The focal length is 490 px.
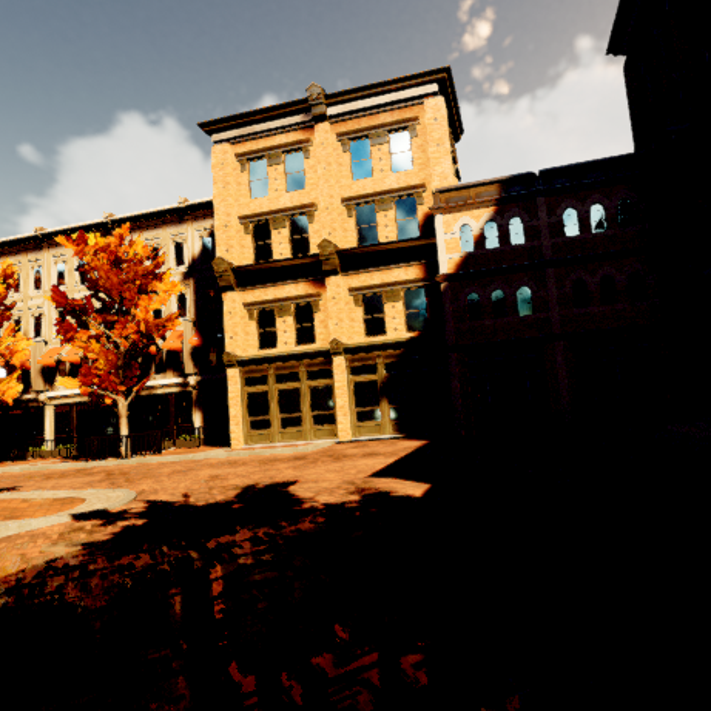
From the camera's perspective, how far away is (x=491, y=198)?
1883 centimetres

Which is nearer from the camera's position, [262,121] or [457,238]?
[457,238]

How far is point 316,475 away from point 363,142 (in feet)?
52.3

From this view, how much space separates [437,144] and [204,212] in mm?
14502

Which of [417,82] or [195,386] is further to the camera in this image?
[195,386]

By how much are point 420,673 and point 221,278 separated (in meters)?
21.6

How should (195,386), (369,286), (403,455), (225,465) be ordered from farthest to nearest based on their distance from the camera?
(195,386) > (369,286) > (225,465) > (403,455)

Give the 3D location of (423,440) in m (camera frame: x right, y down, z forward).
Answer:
(2.67, 3.18, 18.68)

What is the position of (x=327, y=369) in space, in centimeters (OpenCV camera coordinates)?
(-108, 54, 2149)

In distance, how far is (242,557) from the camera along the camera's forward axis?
5636 millimetres

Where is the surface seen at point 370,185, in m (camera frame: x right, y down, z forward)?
(0.77, -7.45, 21.42)

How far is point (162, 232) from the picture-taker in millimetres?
29510

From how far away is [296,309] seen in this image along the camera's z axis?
2228 centimetres

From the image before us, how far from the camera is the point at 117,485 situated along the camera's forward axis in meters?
13.9

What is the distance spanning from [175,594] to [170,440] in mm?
22621

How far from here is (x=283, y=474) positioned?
41.5ft

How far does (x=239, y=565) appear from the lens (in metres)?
5.36

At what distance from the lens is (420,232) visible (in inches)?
810

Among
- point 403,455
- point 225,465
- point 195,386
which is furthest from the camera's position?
point 195,386

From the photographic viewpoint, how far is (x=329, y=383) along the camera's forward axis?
21.4 m

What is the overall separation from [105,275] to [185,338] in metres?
6.67

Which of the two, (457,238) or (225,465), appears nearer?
(225,465)

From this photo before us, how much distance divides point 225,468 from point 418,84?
17.1 metres
